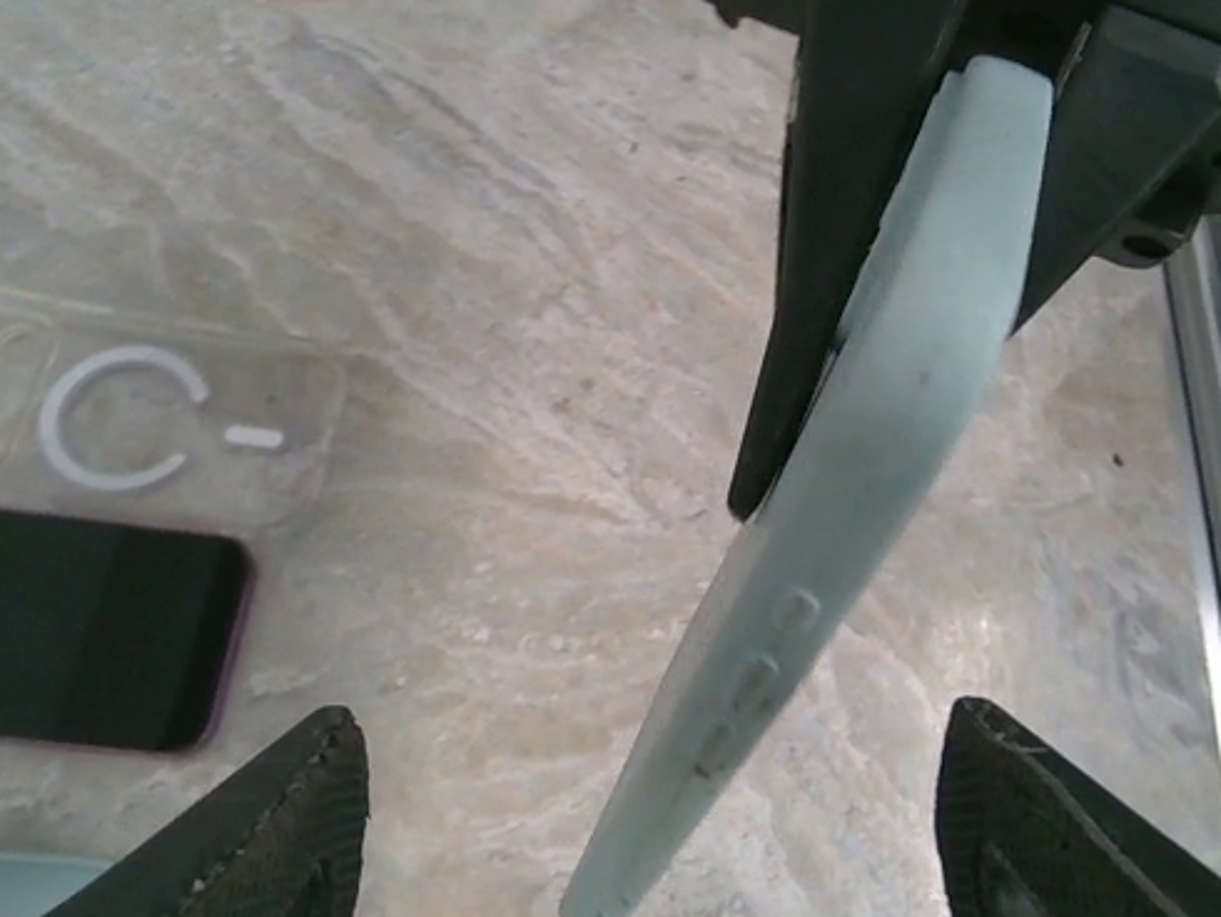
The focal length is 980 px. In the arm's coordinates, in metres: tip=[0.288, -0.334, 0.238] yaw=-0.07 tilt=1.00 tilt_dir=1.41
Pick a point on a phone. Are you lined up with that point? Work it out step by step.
Phone: at (26, 626)
Where the gripper would land if lowered straight down: (606, 820)
Gap right in the image ~ -0.167 m
Gap up in the image ~ 0.074 m
Image right, in the arm's axes = (cos(yaw), sin(yaw)) = (cos(-0.07), sin(-0.07)) = (0.998, -0.070)
Image up, in the arm's axes = (-sin(yaw), cos(yaw)) = (0.070, 0.998)
Move = gap right * image right + gap up * image up = -0.167 * (0.998, -0.070) + 0.074 * (0.070, 0.998) = (-0.161, 0.086) m
Goal = tip + move = (0.288, -0.334) + (-0.161, 0.086) = (0.127, -0.248) m
Distance to move = sqrt((-0.161)**2 + 0.086**2) = 0.183 m
Lined up (within 0.02 m)? 0.183 >= 0.02, so no
